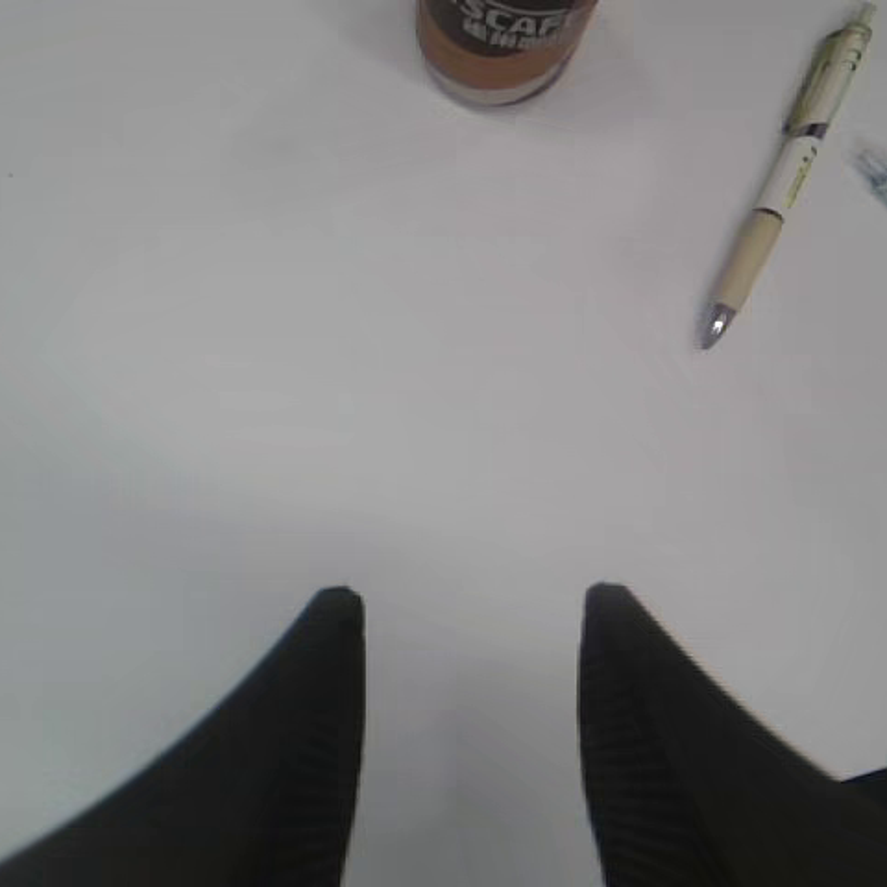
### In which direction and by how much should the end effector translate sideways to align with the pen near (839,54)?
5.4 in to the right

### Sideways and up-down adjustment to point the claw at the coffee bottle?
0.3 in to the right and 3.0 in up

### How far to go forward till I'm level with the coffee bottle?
~8.1 in

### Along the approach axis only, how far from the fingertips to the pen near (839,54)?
~10.4 in

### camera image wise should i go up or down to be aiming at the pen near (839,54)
up

